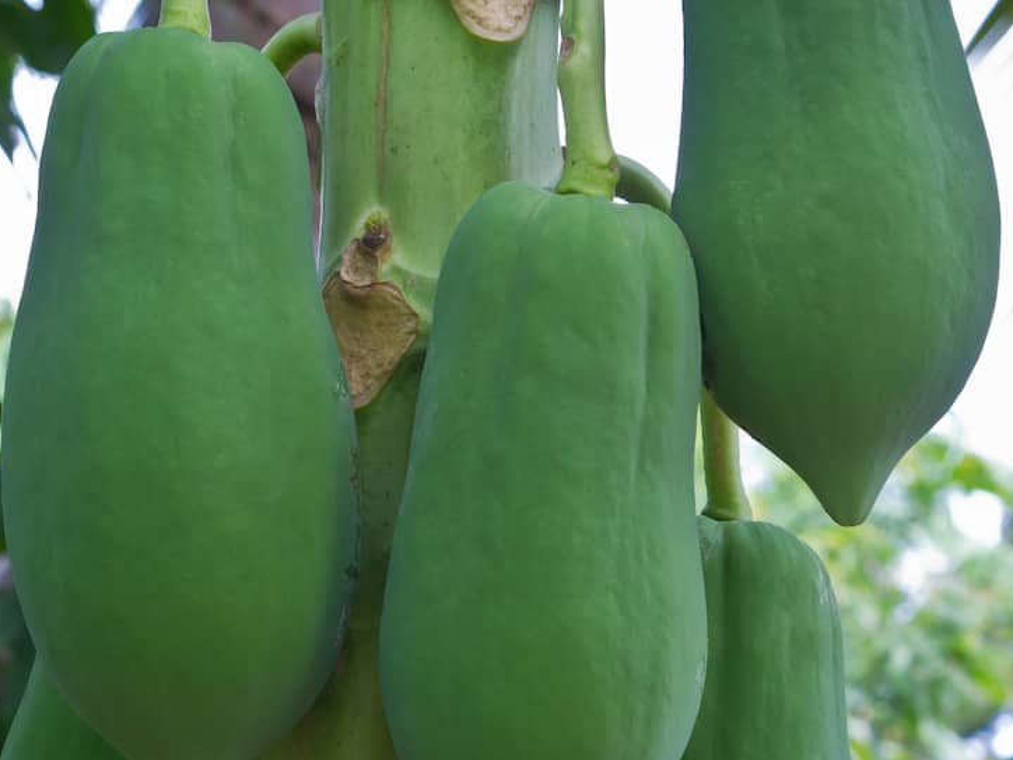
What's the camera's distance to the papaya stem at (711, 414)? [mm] 1087mm
